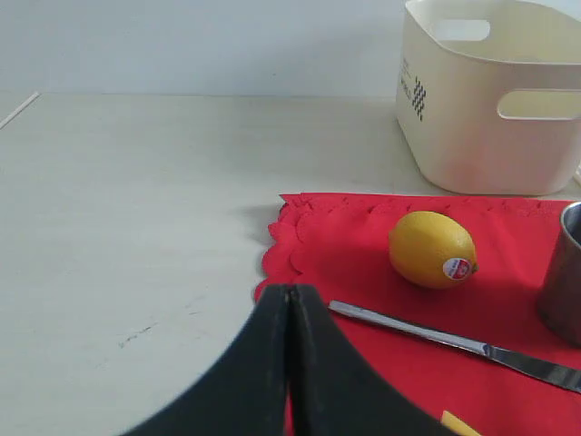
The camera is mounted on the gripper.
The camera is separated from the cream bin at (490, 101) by 15.5 in.
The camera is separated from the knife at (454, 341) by 12.1 in.
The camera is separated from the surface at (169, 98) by 26.8 in.
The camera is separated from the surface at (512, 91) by 15.2 in.
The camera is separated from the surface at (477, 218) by 17.0 in.
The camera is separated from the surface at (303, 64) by 26.0 in.
